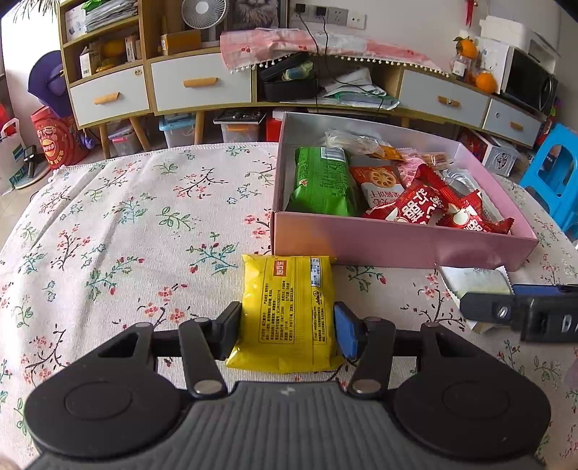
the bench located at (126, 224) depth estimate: 21.6cm
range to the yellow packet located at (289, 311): 14.0cm
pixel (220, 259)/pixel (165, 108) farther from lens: Pixel (165, 108)
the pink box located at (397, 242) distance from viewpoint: 17.7cm
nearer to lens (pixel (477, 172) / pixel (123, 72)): Pixel (477, 172)
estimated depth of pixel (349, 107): 86.6cm
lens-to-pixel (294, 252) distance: 18.8cm
